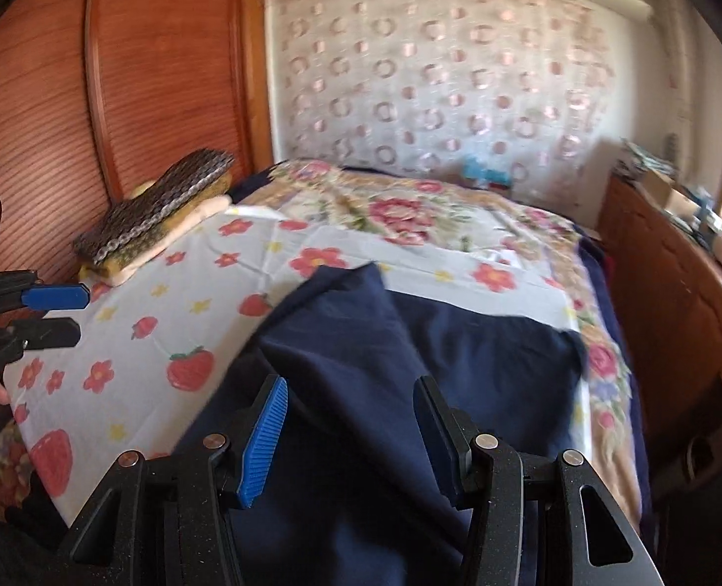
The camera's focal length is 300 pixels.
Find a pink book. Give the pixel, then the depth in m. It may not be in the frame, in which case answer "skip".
skip

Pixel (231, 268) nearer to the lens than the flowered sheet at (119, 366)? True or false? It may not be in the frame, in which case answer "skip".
false

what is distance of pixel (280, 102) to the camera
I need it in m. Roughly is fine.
2.0

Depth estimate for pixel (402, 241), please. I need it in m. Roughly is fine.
0.4

